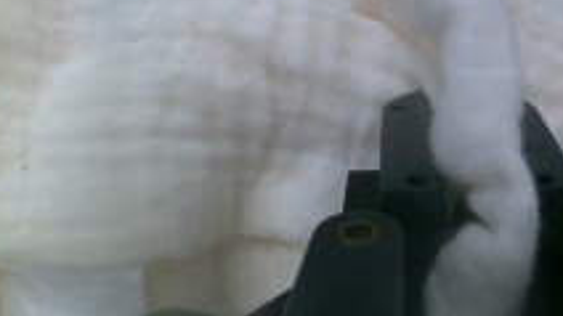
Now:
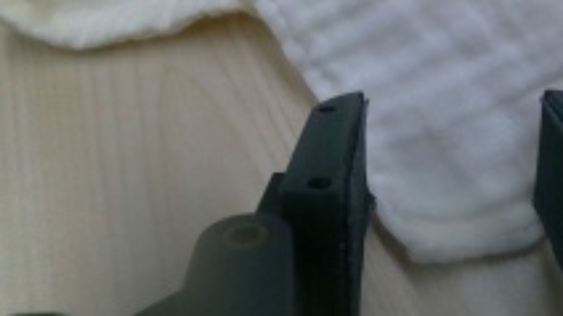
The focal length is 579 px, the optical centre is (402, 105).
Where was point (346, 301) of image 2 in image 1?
on the gripper
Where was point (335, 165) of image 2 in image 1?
on the gripper
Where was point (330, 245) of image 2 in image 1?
on the gripper
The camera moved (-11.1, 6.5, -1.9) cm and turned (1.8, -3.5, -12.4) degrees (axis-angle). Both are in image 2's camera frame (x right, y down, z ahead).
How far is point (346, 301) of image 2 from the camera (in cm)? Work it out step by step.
Match in image 1: it moves with the camera, so can't triangulate
Depth by eye ≈ 7.4 cm
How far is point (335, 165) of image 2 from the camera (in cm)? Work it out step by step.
Match in image 1: it moves with the camera, so can't triangulate
Depth by eye ≈ 7.4 cm
